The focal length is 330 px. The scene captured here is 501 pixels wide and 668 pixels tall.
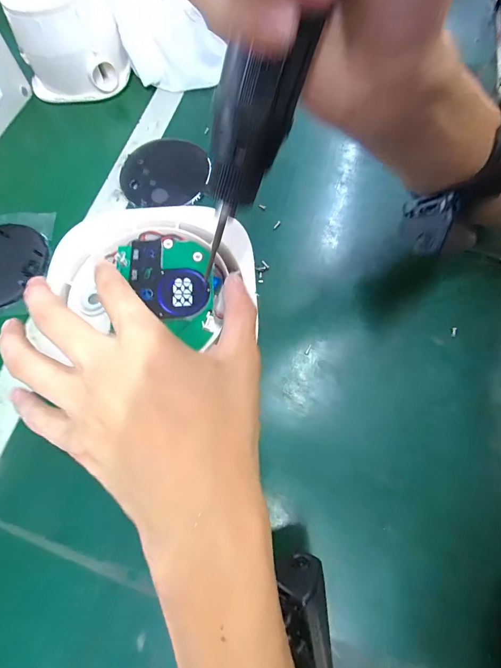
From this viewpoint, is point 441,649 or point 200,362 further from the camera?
point 441,649

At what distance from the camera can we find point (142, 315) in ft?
0.534

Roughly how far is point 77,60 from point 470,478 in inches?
23.84

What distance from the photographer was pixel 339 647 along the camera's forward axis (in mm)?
234

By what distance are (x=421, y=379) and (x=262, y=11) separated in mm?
274

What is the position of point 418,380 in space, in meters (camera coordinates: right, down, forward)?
(0.141, 0.038, 0.286)

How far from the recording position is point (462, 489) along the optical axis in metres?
0.259

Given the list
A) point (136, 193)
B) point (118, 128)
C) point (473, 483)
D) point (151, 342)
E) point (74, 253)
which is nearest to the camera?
point (151, 342)

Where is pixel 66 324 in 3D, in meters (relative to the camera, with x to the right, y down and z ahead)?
(-0.092, -0.005, 0.162)

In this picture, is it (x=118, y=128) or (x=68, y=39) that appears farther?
(x=118, y=128)

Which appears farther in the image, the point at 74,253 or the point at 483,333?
the point at 483,333

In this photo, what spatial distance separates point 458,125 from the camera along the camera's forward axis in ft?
0.558

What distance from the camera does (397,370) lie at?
0.949ft

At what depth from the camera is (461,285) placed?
0.308 metres

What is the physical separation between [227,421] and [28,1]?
556 millimetres

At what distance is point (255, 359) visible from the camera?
7.02 inches

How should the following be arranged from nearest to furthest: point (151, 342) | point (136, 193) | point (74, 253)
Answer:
point (151, 342)
point (74, 253)
point (136, 193)

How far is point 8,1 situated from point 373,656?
707 mm

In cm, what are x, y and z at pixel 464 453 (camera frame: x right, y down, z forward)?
(16.4, 9.1, 26.7)

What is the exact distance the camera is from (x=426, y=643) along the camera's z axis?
0.235 metres

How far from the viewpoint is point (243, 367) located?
0.562 ft

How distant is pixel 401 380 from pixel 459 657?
0.178m

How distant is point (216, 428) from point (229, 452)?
0.012m
